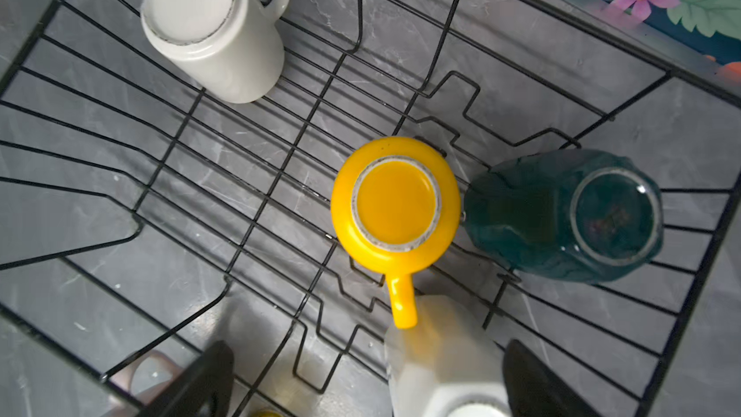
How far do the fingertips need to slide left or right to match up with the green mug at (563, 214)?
right by 4.1 inches
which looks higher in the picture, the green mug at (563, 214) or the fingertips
the green mug at (563, 214)
